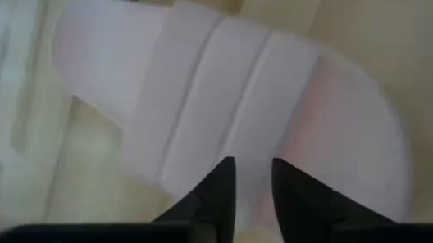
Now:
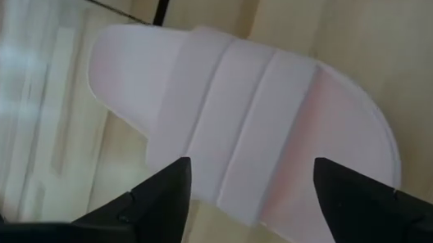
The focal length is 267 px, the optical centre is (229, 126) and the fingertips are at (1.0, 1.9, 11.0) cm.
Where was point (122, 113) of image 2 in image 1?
[92, 100]
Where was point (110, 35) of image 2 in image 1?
[78, 9]
